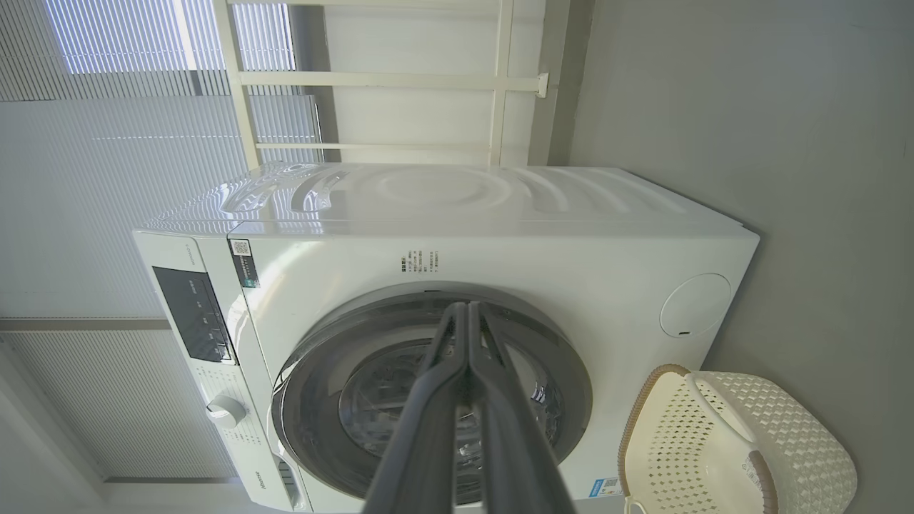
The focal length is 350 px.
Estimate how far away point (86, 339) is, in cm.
123.3
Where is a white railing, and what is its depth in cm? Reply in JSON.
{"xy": [496, 83], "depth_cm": 82.8}
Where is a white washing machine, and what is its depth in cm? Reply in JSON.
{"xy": [312, 263], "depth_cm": 40.2}
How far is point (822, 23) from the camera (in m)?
0.346
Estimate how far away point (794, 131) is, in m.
0.391
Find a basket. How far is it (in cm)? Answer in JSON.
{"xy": [722, 470], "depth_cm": 51.7}
